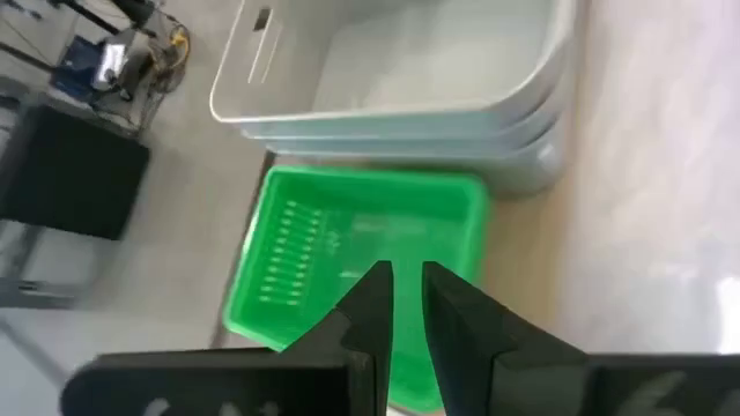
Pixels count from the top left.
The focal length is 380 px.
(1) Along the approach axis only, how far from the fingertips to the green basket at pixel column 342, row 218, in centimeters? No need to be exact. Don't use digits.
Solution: Twenty-four centimetres.
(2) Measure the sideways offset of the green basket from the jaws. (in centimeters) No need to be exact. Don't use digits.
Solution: Four centimetres left.
